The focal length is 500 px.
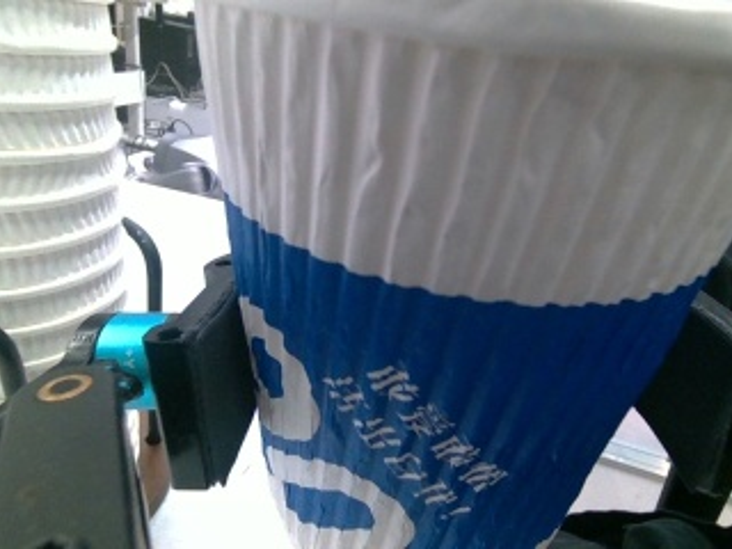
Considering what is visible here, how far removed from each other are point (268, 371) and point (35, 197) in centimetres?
12.0

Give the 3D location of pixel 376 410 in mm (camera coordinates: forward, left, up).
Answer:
(67, -1, -18)

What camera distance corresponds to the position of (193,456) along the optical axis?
0.077 meters

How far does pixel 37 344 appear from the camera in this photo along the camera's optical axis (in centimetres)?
17.3

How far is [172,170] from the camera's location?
1928 millimetres

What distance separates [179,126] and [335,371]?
3.119 m

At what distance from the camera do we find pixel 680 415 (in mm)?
81

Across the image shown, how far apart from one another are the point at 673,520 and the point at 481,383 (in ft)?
1.319

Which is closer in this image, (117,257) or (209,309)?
(209,309)

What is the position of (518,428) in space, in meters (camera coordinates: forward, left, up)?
(0.064, -0.020, -0.020)

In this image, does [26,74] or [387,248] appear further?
[26,74]

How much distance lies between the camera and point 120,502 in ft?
0.158

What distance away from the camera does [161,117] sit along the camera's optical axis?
9.675 ft

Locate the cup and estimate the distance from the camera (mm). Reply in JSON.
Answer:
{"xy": [458, 227], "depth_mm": 51}

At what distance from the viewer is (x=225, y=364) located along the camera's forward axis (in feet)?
0.262

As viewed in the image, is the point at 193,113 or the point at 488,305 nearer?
the point at 488,305

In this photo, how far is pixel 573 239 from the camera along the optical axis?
0.050 meters

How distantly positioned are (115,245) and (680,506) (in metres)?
0.431
